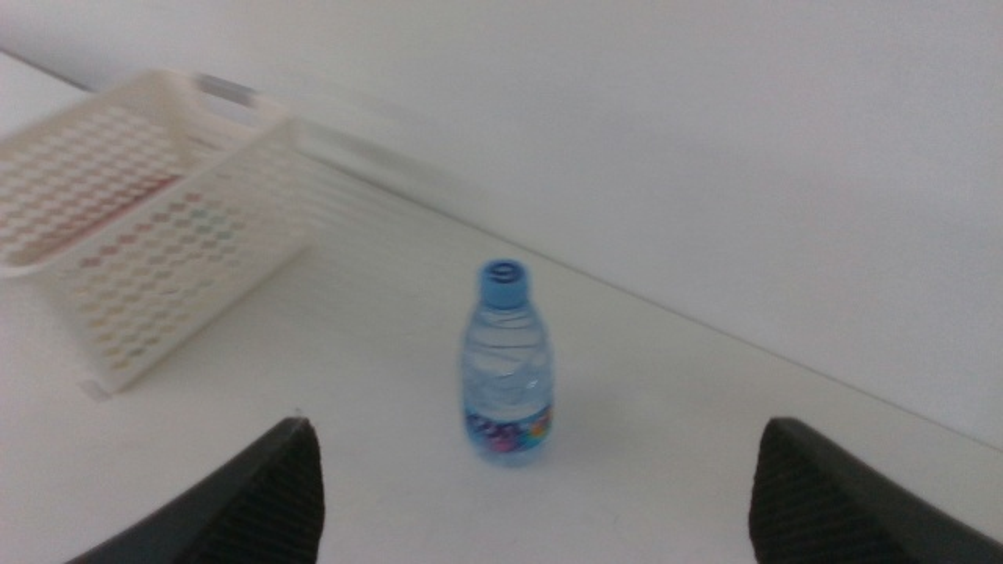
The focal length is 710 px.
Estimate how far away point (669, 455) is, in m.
0.522
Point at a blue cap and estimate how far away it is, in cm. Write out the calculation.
Pixel: (503, 273)
Edges: (503, 259), (503, 307)
Size in pixels = 307 - 259 = 48 px
Real size ≈ 2.9 cm
Depth = focal length × real size / size in pixels = 710 × 2.9 / 48 = 42.9 cm
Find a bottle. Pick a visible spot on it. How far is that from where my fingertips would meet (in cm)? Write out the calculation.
Where the fingertips would meet: pixel (534, 476), depth ≈ 11.9 cm
Bottle: pixel (506, 359), depth ≈ 44.3 cm
Forward = object depth - fingertip depth = 44.3 - 11.9 = 32.4 cm
Right of the fingertips ≈ 0.3 cm
Down from the fingertips ≈ 1.4 cm
Total distance = √(forward² + right² + down²) = √(32.4² + 0.3² + 1.4²) = 32.4 cm
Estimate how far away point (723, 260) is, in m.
0.578
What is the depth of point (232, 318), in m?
0.623
